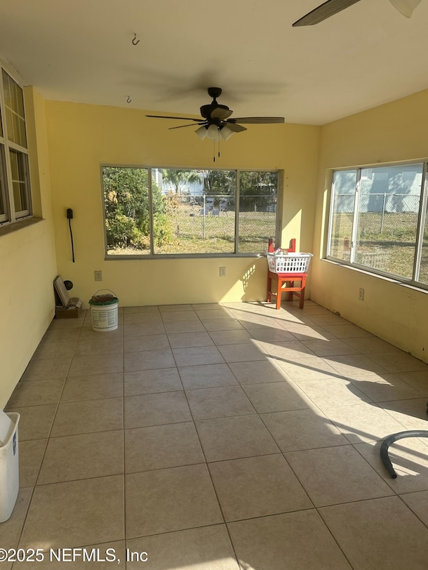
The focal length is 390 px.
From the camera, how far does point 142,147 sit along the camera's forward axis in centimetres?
485

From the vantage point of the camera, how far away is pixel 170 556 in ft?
5.42

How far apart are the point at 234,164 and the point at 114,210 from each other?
1690 mm

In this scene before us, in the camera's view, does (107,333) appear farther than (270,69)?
Yes

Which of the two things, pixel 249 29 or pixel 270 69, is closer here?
pixel 249 29

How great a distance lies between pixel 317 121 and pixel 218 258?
7.28ft

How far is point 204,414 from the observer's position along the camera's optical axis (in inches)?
107

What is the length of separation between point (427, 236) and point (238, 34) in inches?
96.2

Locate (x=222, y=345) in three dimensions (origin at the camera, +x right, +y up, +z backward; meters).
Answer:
(0.09, -0.62, -3.97)

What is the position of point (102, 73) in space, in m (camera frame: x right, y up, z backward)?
(-0.95, 1.80, -3.33)

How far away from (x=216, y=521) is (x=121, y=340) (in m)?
2.53

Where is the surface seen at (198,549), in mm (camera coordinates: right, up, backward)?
(-68, -1138, -1687)

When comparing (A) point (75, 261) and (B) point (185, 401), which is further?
(A) point (75, 261)

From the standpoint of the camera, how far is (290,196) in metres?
5.46

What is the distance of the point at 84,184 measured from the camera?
477 centimetres

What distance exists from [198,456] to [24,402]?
141 centimetres

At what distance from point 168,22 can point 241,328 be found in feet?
10.0

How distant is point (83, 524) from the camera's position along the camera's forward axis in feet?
5.90

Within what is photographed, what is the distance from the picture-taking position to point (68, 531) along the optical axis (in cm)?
177

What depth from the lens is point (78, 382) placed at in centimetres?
316

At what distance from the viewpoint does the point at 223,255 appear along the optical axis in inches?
214

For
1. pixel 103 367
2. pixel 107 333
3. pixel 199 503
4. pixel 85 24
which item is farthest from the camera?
pixel 107 333

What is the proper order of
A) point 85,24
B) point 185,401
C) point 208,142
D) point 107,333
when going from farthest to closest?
point 208,142 > point 107,333 > point 185,401 > point 85,24
